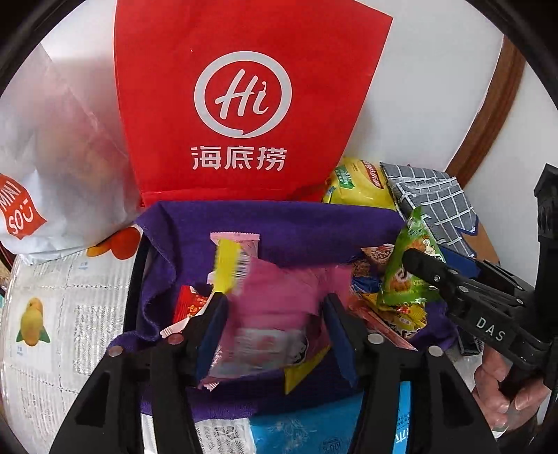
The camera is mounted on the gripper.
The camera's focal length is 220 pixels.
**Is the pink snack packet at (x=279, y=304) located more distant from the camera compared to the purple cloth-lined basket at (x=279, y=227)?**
no

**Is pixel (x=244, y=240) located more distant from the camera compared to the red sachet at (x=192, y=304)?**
yes

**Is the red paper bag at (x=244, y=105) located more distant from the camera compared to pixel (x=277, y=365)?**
yes

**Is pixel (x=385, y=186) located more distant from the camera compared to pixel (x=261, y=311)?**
yes

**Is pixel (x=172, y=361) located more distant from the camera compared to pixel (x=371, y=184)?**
no

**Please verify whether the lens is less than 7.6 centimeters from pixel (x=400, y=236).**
no

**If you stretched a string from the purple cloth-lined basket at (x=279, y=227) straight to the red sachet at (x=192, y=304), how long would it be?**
roughly 13.4 centimeters

